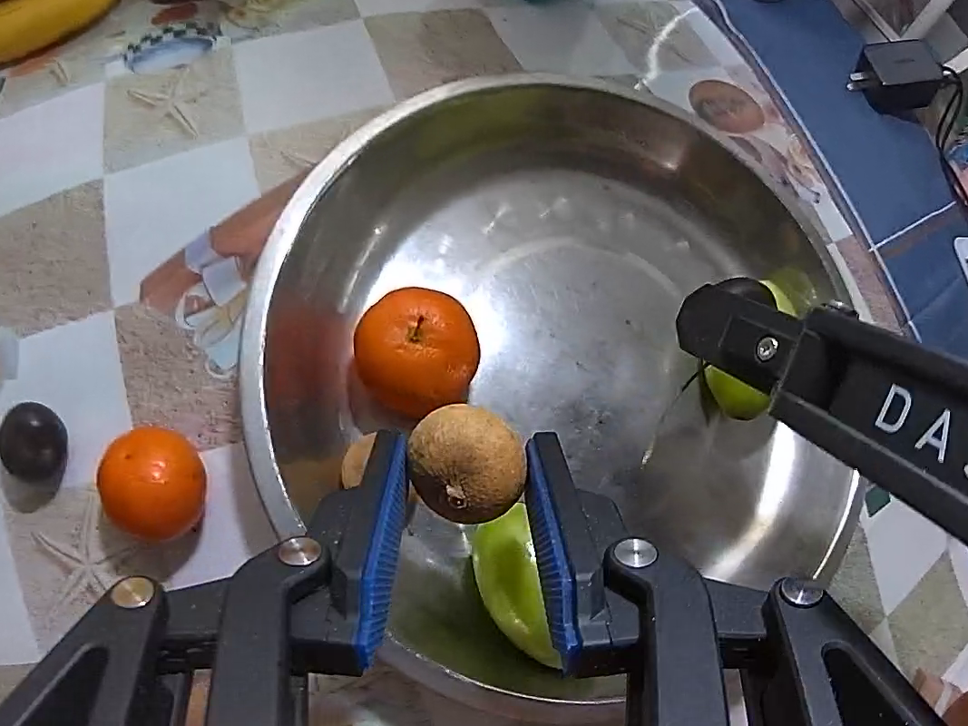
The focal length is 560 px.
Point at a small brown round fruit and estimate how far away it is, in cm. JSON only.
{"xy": [467, 461], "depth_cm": 11.3}
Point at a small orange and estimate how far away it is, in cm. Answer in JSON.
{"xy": [150, 474], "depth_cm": 13.8}
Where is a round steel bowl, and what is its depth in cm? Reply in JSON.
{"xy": [568, 207], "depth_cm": 22.8}
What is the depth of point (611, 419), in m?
0.197
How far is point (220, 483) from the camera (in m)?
0.168
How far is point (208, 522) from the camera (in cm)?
16.2
